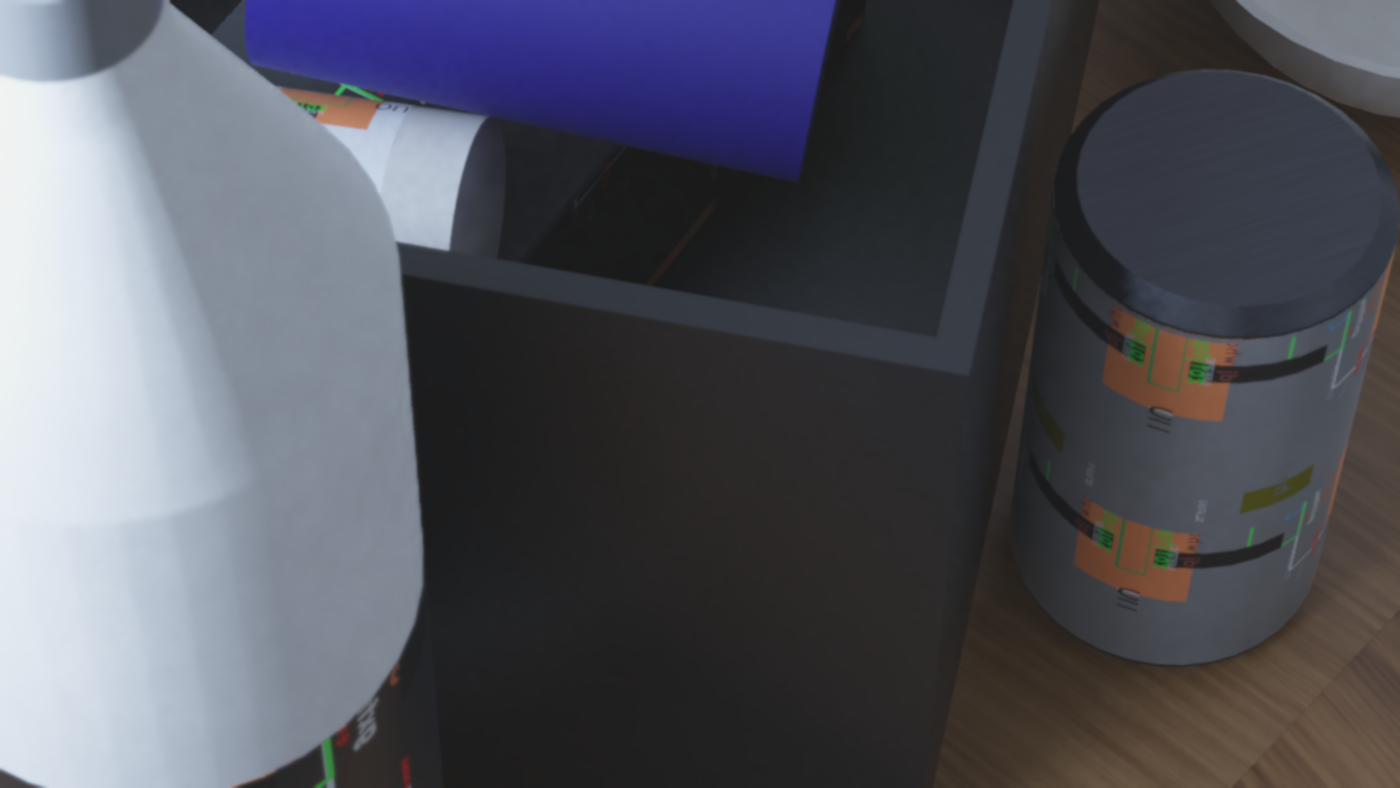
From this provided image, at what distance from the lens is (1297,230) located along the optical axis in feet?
2.412

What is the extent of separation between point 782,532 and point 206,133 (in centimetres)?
18.8

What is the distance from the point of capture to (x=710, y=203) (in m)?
0.886

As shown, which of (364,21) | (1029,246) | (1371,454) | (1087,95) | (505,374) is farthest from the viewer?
(1087,95)

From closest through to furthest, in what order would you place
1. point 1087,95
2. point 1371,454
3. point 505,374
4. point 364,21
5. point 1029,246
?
point 505,374, point 364,21, point 1029,246, point 1371,454, point 1087,95

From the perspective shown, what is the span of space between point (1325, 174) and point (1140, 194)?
0.118 feet

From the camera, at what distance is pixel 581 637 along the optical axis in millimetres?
745

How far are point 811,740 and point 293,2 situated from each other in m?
0.174

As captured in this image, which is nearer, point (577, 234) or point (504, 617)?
point (504, 617)

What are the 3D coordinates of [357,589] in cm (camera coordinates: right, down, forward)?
(-5.3, 3.0, 60.7)

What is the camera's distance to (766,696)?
0.748 meters

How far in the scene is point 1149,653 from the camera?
813mm

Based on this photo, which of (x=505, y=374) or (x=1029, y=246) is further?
(x=1029, y=246)

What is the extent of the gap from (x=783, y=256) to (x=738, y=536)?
185 millimetres

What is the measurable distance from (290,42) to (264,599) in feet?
0.631

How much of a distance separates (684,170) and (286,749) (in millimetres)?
269

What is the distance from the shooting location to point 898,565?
703mm

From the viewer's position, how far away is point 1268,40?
878 millimetres

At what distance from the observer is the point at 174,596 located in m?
0.577

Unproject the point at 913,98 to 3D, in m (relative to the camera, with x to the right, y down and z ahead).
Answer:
(0.050, -0.069, 0.911)

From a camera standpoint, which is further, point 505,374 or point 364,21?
point 364,21

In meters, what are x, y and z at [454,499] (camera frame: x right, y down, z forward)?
(-0.045, 0.019, 0.717)

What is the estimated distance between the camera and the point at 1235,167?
744mm
